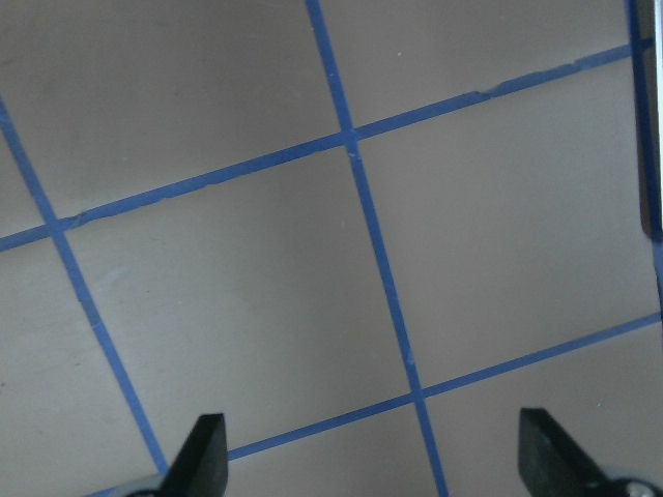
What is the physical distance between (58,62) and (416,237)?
301mm

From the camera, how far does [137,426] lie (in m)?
0.423

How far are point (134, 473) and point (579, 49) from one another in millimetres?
524

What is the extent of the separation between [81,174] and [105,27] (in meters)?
0.108

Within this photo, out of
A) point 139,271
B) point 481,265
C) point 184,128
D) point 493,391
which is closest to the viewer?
point 184,128

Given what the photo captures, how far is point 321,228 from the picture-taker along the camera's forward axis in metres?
0.395

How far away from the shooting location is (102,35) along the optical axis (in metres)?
0.343

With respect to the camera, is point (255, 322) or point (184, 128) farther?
point (255, 322)

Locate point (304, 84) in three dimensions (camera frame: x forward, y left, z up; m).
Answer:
(0.365, 0.022, 0.124)

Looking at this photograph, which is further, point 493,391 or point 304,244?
point 493,391

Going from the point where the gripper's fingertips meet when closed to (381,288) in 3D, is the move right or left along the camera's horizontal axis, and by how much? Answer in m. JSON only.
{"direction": "right", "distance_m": 0.029}

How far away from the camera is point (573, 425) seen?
18.43 inches

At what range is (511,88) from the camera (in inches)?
15.04

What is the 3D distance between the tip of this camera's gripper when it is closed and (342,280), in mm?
250

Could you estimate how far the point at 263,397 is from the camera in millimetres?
428

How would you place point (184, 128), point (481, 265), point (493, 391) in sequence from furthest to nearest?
point (493, 391) → point (481, 265) → point (184, 128)

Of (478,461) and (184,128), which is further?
(478,461)

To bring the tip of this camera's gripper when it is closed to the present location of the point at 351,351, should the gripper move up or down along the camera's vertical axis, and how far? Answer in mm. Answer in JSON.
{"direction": "down", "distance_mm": 33}

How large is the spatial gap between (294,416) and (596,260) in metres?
0.304

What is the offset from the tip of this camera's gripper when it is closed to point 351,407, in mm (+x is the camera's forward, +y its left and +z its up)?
(279, -5, -87)

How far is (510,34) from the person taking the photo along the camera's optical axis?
37.1 cm

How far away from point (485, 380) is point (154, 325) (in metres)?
0.298

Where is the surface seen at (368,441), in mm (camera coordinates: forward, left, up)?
(450, -32, -180)

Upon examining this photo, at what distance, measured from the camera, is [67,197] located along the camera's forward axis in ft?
1.209

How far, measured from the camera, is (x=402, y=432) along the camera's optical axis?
0.451m

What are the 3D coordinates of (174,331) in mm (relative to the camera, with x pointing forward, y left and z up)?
(404, 133, -70)

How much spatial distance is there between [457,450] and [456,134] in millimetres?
297
